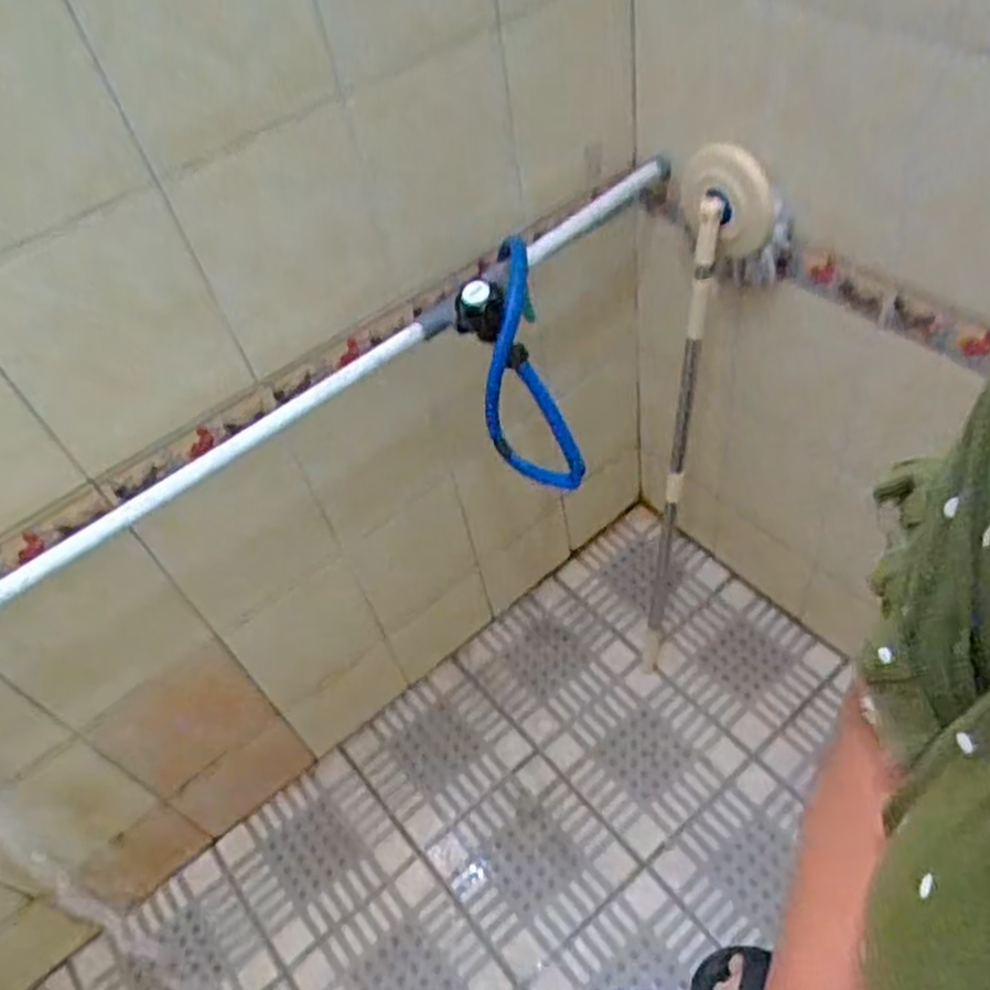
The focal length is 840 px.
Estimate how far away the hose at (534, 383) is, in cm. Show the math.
Edge pixels: (507, 241), (572, 490)
True span ≈ 31.1 cm
Apparent span = √((572 − 507)² + (490 − 241)²) = 257 px
Distance = focal length × true span / apparent span = 840 × 31.1 / 257 = 101.6 cm
